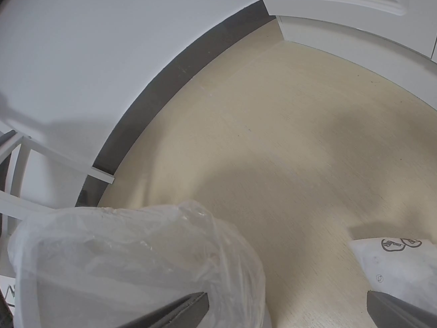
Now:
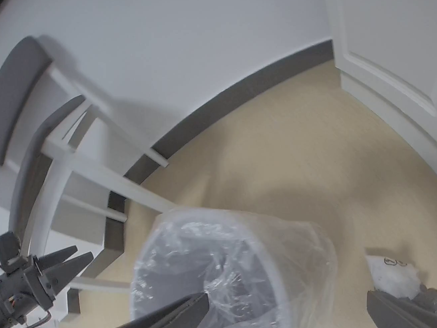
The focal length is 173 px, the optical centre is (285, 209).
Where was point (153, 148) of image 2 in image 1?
[94, 166]
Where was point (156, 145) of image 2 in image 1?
[97, 161]
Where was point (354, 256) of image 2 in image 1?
[334, 244]
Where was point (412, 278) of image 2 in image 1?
[435, 265]
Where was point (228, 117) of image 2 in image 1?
[164, 110]
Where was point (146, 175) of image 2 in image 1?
[99, 198]
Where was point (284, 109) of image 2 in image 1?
[220, 80]
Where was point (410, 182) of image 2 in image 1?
[395, 120]
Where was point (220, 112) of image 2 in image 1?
[154, 106]
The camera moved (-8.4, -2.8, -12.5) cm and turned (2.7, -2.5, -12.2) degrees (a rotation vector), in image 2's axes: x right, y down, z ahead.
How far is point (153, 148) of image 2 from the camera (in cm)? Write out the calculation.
Same point in image 1: (94, 166)
Lens distortion: too large to triangulate
Estimated depth ≈ 57.2 cm
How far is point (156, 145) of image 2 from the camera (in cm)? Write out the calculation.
Same point in image 1: (97, 161)
Lens distortion: too large to triangulate
Estimated depth ≈ 57.0 cm
